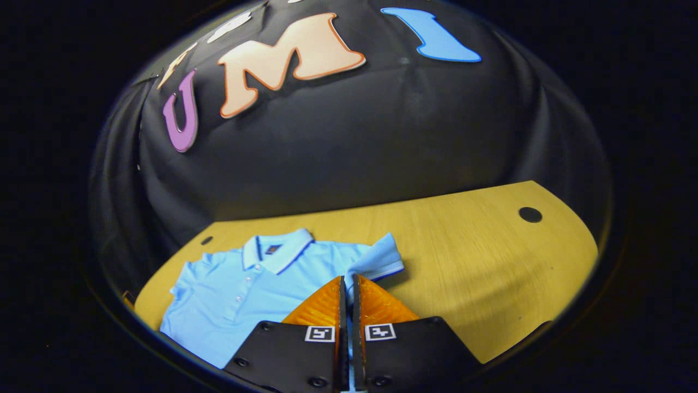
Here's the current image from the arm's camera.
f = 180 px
- camera to the spot at (244, 204) distance pls
Report lengths in cm.
- 47.2 cm
- Which sits further from the lens, the spot at (317, 112) or the spot at (309, 165)?
- the spot at (309, 165)
- Is the spot at (276, 107) more remote from the camera than the spot at (494, 212)? Answer yes or no.
- yes
- Report the depth value at the spot at (377, 118). Report lengths in cm.
- 30.7 cm
- How far does the camera sit from the spot at (307, 109)? Report lengths in cm.
- 31.2 cm
